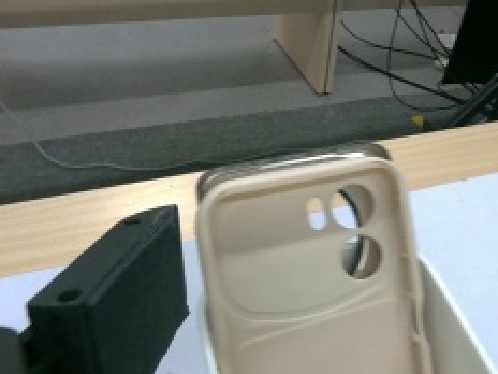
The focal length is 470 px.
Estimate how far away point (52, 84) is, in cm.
170.5
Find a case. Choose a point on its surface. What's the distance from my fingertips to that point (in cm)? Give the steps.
Where the fingertips would meet: pixel (366, 224), depth ≈ 11.2 cm
Case: pixel (318, 284), depth ≈ 18.2 cm
Forward = object depth - fingertip depth = 18.2 - 11.2 = 7.0 cm
Right of the fingertips ≈ -1.2 cm
Down from the fingertips ≈ 2.8 cm
Straight-line distance = sqrt(forward^2 + right^2 + down^2) = sqrt(7.0^2 + (-1.2)^2 + 2.8^2) = 7.6 cm
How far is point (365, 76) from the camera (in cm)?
193.6
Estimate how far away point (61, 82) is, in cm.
172.7
